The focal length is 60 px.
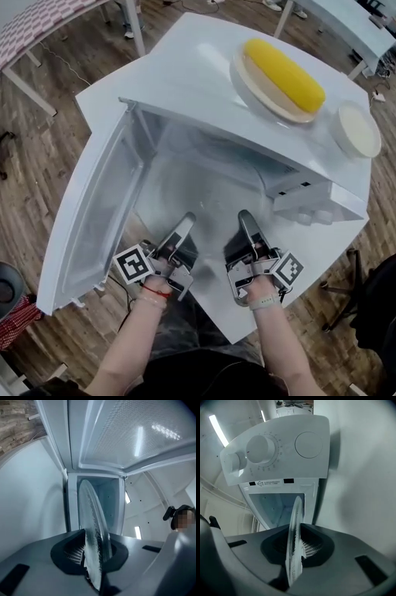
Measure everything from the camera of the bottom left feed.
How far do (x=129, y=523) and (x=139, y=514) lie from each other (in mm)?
811

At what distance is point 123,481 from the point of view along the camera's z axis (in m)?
0.254

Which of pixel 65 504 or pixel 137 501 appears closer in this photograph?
pixel 65 504

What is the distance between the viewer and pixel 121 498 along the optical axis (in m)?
0.255

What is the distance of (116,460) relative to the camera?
140 millimetres

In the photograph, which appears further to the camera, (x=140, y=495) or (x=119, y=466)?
(x=140, y=495)

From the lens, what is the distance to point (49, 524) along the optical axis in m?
0.075

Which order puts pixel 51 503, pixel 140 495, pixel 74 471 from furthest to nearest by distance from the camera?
pixel 140 495 > pixel 74 471 > pixel 51 503

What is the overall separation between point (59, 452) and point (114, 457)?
0.118m

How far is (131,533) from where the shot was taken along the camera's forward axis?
2.765 meters

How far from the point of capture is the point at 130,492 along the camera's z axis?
293.8cm

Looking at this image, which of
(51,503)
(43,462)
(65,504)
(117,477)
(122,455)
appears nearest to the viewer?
(43,462)

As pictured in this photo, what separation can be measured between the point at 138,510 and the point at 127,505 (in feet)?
2.067

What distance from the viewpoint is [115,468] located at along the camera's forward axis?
18.0 centimetres

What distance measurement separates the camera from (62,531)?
0.440ft

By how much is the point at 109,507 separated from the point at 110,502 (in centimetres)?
2.9

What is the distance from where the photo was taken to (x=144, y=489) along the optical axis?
2.307m

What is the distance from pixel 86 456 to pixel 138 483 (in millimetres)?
3096

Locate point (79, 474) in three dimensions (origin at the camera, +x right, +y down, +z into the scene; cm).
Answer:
(-5.9, -7.8, 18.7)

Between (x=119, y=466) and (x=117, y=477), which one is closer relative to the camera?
(x=119, y=466)

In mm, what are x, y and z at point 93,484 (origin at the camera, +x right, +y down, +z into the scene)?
(-29, -98, 435)

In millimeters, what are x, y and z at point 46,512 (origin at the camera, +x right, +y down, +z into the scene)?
(-76, 23, 68)

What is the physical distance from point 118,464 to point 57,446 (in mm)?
156
